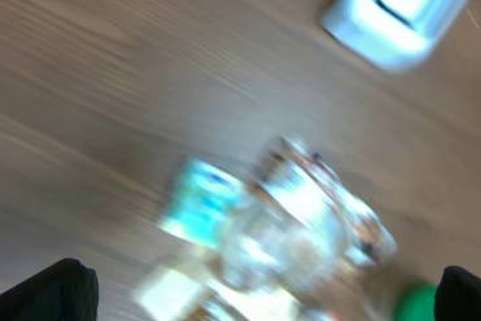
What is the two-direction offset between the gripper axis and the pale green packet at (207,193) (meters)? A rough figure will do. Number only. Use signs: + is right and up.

-0.05, -0.15

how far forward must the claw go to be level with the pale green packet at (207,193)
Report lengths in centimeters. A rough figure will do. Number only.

26

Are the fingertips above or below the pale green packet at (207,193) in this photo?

below

